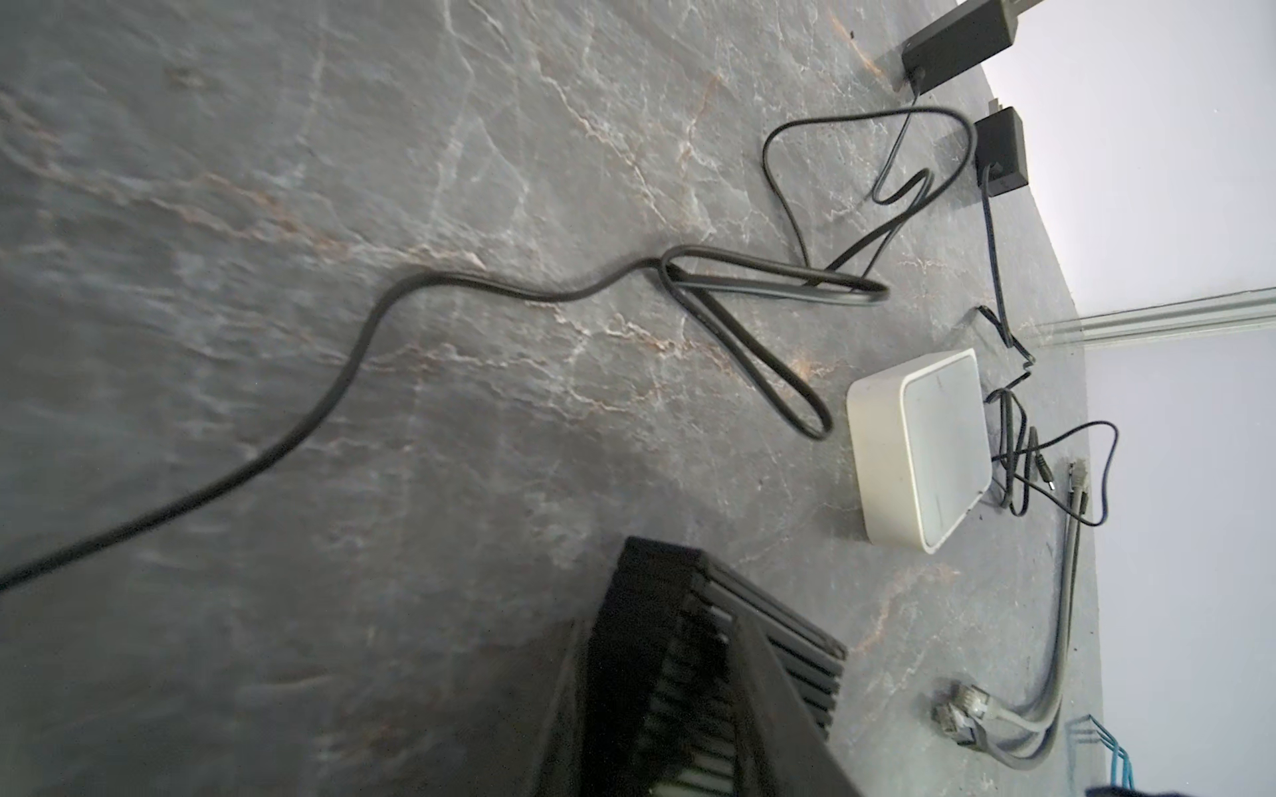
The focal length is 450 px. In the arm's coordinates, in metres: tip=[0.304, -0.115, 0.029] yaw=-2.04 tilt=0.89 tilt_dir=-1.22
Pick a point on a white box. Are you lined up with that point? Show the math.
White box: pixel (918, 449)
Spot straight below the gripper: (642, 651)
Gap right in the picture ≈ 0.140 m
Gap up in the picture ≈ 0.041 m
Picture right, in the arm's axes = (cos(yaw), sin(yaw)) = (cos(-2.04), sin(-2.04)) = (-0.452, -0.892)
Picture up, in the arm's axes = (-sin(yaw), cos(yaw)) = (0.892, -0.452)
Move = gap right × picture right + gap up × picture up = 0.140 × (-0.452, -0.892) + 0.041 × (0.892, -0.452) = (-0.027, -0.143) m
New position = tip + move = (0.304, -0.115) + (-0.027, -0.143) = (0.277, -0.258) m
Length of the move = √((-0.027)² + (-0.143)²) = 0.146 m
Lined up (within 0.02 m)? 0.146 ≥ 0.02, so no
